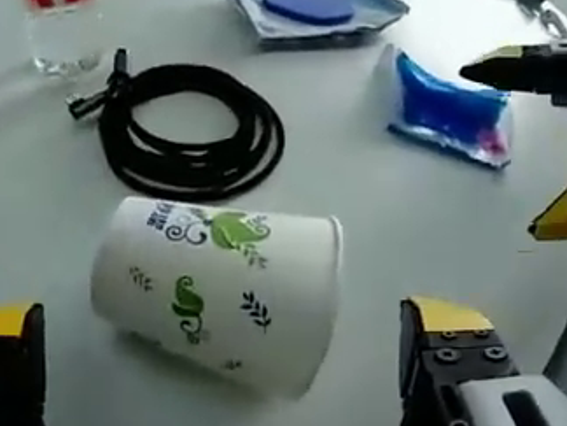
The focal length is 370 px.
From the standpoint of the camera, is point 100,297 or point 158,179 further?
point 158,179

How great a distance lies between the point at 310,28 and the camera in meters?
0.31

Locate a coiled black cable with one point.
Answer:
(193, 130)

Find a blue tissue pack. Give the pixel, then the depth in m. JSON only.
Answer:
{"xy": [452, 107], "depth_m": 0.290}

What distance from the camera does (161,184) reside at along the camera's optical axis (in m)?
0.19

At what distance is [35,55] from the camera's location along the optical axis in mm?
190

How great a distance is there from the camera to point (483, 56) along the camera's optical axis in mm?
209

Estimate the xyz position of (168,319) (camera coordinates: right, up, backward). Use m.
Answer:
(-0.036, -0.036, -0.116)

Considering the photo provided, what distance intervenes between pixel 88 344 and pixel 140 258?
63 millimetres

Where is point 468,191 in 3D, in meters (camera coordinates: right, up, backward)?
(0.146, 0.011, -0.265)

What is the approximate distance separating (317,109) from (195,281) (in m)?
0.19

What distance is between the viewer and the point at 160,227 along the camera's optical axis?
0.12 metres

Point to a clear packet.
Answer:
[312,4]

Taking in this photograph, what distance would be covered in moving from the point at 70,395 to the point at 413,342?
135mm

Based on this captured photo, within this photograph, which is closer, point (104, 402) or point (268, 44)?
point (104, 402)

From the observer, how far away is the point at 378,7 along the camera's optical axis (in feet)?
1.21

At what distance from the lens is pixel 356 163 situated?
246mm

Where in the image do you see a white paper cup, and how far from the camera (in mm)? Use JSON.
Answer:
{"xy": [217, 293], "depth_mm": 117}

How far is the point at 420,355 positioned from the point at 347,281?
0.339 ft

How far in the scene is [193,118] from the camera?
22.7 centimetres

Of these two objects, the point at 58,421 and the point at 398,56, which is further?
the point at 398,56
